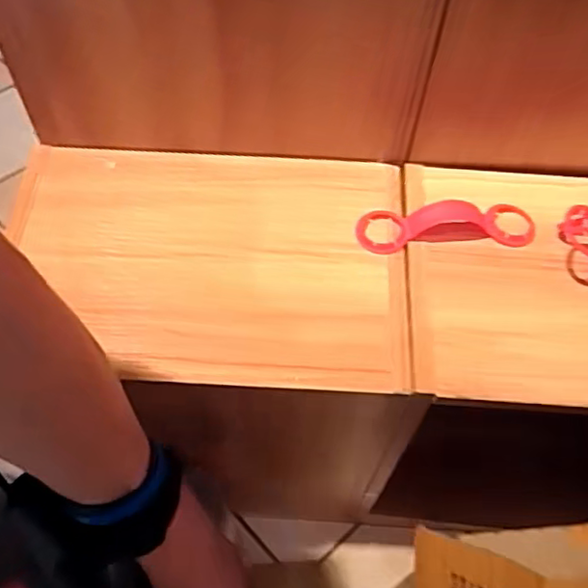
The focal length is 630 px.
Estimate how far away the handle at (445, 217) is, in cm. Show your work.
Opposite edges: (355, 231), (533, 222)
Actual size: about 13.3 cm
Size in the image = sqrt((533 - 355)^2 + (231 - 222)^2) = 178 px
Distance = focal length * actual size / size in the image = 630 * 13.3 / 178 = 47.1 cm
